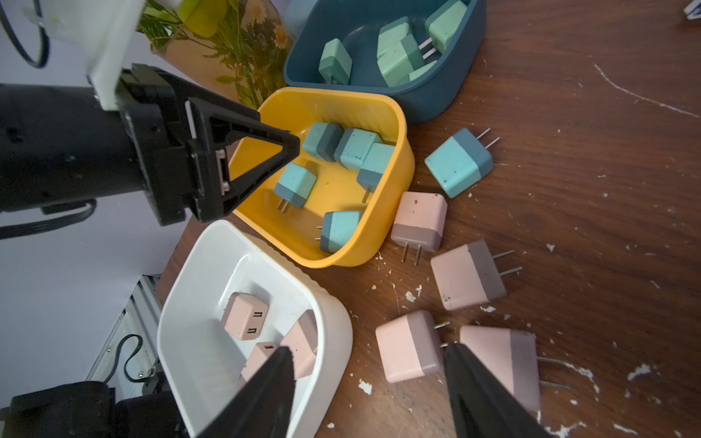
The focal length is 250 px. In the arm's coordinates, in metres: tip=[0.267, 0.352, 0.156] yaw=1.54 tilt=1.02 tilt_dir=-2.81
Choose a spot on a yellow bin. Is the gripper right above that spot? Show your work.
Yellow bin: at (295, 107)
Where the gripper would land: (437, 357)
Error right in the picture ≈ -0.140 m
Error up in the picture ≈ 0.274 m
Picture right, in the arm's axes = (cos(yaw), sin(yaw)) = (cos(1.54), sin(1.54)) = (0.031, 1.000)
Picture up, in the arm's axes = (-sin(yaw), cos(yaw)) = (-1.000, 0.031)
Move = error right × picture right + error up × picture up = -0.140 × (0.031, 1.000) + 0.274 × (-1.000, 0.031) = (-0.278, -0.132) m
Target = tip + move = (0.267, 0.352) + (-0.278, -0.132) = (-0.011, 0.220) m
Distance to move = √((-0.278)² + (-0.132)²) = 0.308 m
Lined up (within 0.02 m)? 0.308 ≥ 0.02, so no
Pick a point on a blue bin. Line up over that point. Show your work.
Blue bin: at (349, 20)
Where the gripper would land: (437, 357)
Error right in the picture ≈ -0.071 m
Error up in the picture ≈ 0.421 m
Picture right, in the arm's axes = (cos(yaw), sin(yaw)) = (cos(1.54), sin(1.54)) = (0.031, 1.000)
Picture up, in the arm's axes = (-sin(yaw), cos(yaw)) = (-1.000, 0.031)
Move = error right × picture right + error up × picture up = -0.071 × (0.031, 1.000) + 0.421 × (-1.000, 0.031) = (-0.423, -0.058) m
Target = tip + move = (0.267, 0.352) + (-0.423, -0.058) = (-0.156, 0.294) m
Distance to move = √((-0.423)² + (-0.058)²) = 0.427 m
Already lined up (within 0.02 m)? 0.427 ≥ 0.02, so no
